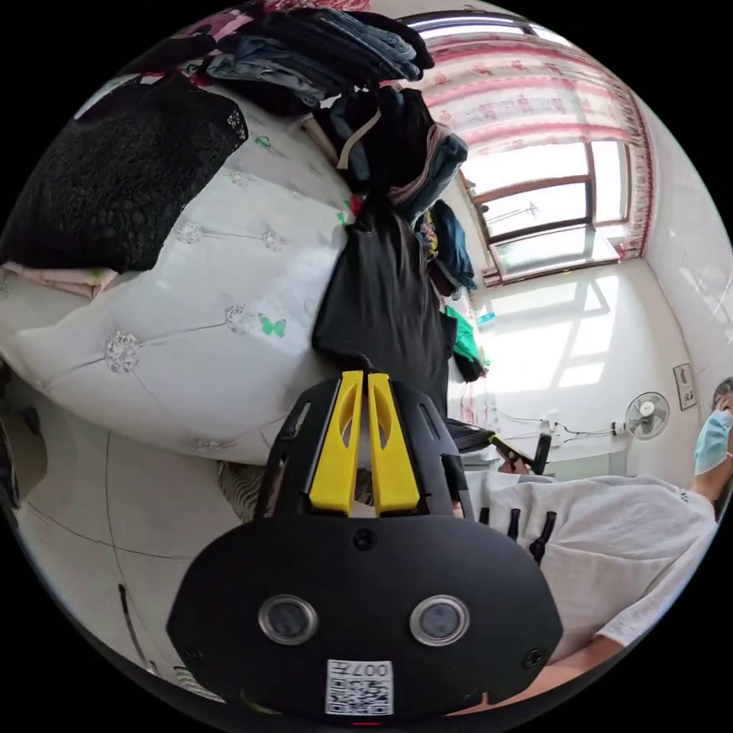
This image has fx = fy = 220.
Give me the depth of point [447, 310]. Report lengths in mm. approximately 1091 mm
Tell me the distance from the camera to point [440, 260]. Report lengths in mm. approximately 808 mm
Need depth of point [500, 298] from the camera. Report lengths in mm. approximately 2335 mm
Out of point [311, 221] and point [189, 334], which one is the farther away? point [311, 221]
In this picture, how far from the camera is point [513, 349] in mm? approximately 2138 mm
How far is point [496, 301] from where the picture was taken in mm? approximately 2366 mm
Determine the distance from point [311, 221] to point [500, 298]. Report lengths in mm. approximately 2752 mm
